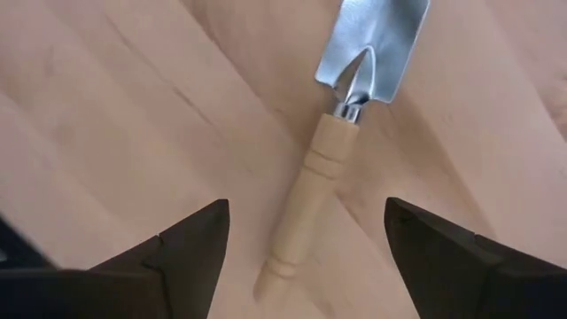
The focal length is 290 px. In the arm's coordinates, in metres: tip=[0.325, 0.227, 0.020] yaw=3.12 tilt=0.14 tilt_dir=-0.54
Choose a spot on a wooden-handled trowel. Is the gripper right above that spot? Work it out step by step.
Wooden-handled trowel: at (367, 53)
Where the gripper would land: (309, 196)
Error right in the image: about 0.021 m
Error up in the image: about 0.057 m
Image right, in the arm's axes = (cos(yaw), sin(yaw)) = (cos(3.12), sin(3.12)) = (-1.000, 0.022)
Image up, in the arm's axes = (-sin(yaw), cos(yaw)) = (-0.022, -1.000)
Move = error right * image right + error up * image up = 0.021 * (-1.000, 0.022) + 0.057 * (-0.022, -1.000) = (-0.022, -0.057) m
New position = tip + move = (0.325, 0.227) + (-0.022, -0.057) = (0.303, 0.170) m
Length of the move = sqrt((-0.022)^2 + (-0.057)^2) = 0.061 m
Lined up (within 0.02 m)? 0.061 >= 0.02, so no
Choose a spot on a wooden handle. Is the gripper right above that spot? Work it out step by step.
Wooden handle: at (335, 133)
Where the gripper would land: (309, 196)
Error right in the image: about 0.009 m
Error up in the image: about 0.026 m
Image right, in the arm's axes = (cos(yaw), sin(yaw)) = (cos(3.12), sin(3.12)) = (-1.000, 0.022)
Image up, in the arm's axes = (-sin(yaw), cos(yaw)) = (-0.022, -1.000)
Move = error right * image right + error up * image up = 0.009 * (-1.000, 0.022) + 0.026 * (-0.022, -1.000) = (-0.010, -0.026) m
New position = tip + move = (0.325, 0.227) + (-0.010, -0.026) = (0.315, 0.201) m
Length of the move = sqrt((-0.010)^2 + (-0.026)^2) = 0.028 m
Lined up (within 0.02 m)? 0.028 >= 0.02, so no
